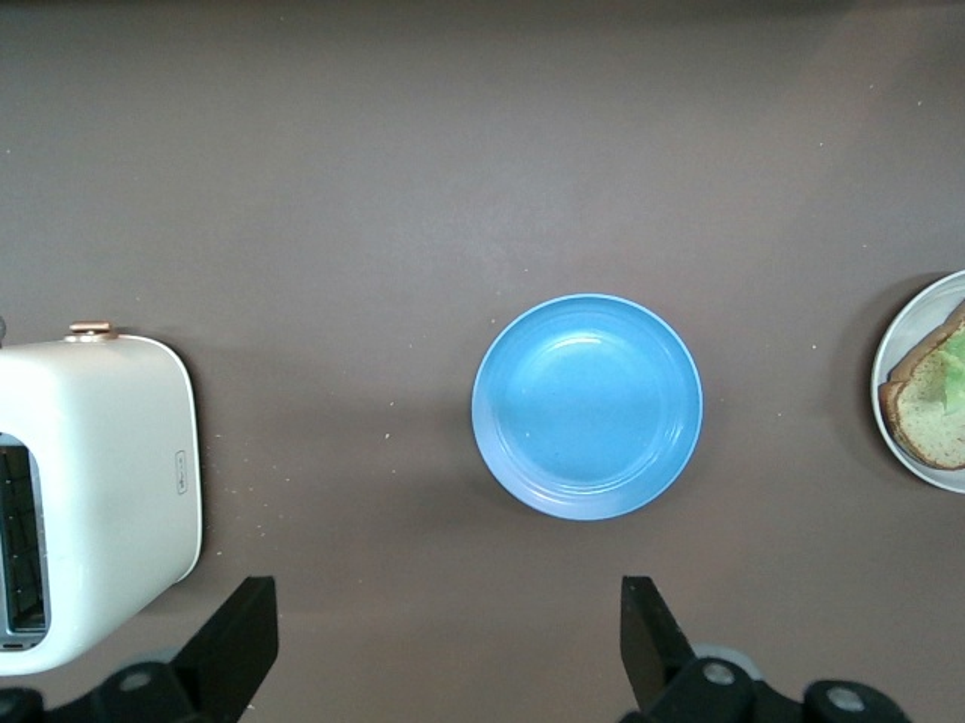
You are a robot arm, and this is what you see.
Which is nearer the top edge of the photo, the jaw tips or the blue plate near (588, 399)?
the blue plate near (588, 399)
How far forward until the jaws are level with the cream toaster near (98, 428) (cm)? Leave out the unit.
23.7
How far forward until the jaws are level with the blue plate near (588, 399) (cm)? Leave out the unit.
35.7
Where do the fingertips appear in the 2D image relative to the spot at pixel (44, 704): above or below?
above
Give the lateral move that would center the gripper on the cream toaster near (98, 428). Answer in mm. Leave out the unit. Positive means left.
260
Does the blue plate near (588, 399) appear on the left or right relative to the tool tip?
right
